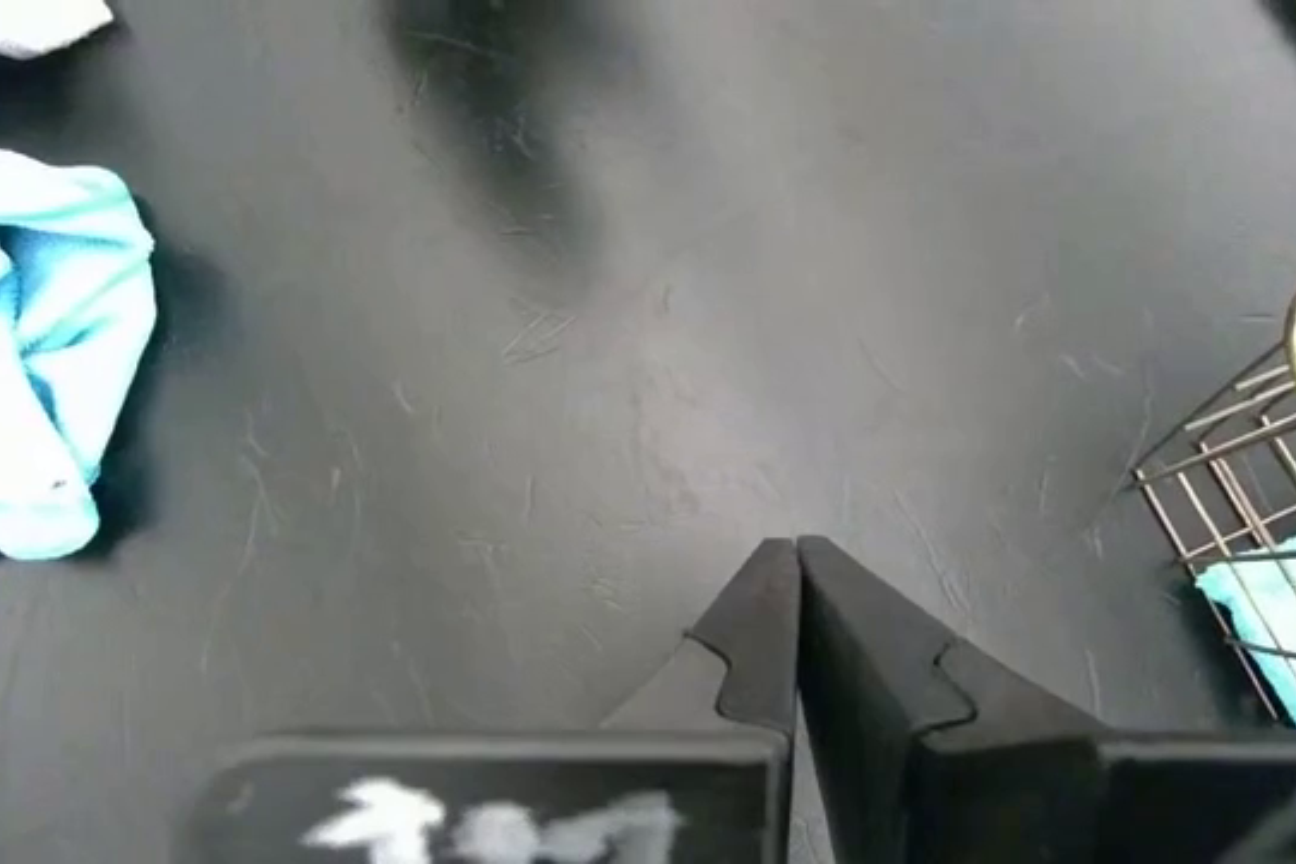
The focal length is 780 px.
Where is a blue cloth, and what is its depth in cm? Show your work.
Pixel: (49, 243)
Endpoints: (50, 169), (50, 558)
Span in the image = 558 - 169 = 389 px
Actual span: about 13.0 cm
Depth = focal length * actual span / span in the image = 780 * 13.0 / 389 = 26.1 cm
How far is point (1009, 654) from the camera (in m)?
0.256
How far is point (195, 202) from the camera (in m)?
0.302
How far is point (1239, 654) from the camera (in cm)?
25.3
